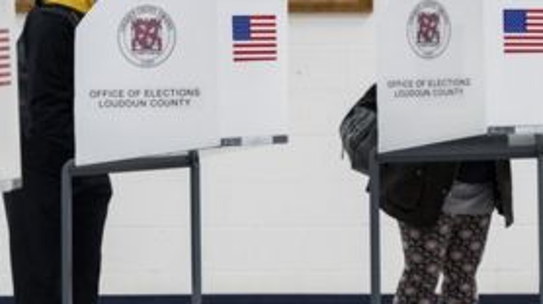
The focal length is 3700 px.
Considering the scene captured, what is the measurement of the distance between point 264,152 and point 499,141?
4188 mm

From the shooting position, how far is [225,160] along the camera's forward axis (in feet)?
46.6

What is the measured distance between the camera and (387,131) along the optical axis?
9.98 meters

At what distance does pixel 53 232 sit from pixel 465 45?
3.93ft

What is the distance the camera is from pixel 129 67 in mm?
9119

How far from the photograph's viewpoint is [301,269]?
14.3 metres

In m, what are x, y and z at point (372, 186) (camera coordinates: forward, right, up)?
(10.13, 0.28, -0.09)

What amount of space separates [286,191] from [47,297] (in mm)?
4463

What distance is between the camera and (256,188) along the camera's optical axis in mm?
14229

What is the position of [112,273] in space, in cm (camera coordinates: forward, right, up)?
(1419, -61, -47)

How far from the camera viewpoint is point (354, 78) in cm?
1423

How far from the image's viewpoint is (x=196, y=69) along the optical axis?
9192mm

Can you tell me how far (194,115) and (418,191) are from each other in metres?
1.29

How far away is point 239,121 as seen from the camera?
9304 millimetres

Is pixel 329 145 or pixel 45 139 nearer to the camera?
pixel 45 139

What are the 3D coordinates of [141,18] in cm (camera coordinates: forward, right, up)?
(912, -32, 33)

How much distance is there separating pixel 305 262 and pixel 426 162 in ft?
13.4

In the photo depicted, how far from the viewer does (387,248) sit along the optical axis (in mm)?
14303

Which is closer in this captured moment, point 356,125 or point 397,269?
point 356,125

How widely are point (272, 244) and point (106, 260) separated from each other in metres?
0.64
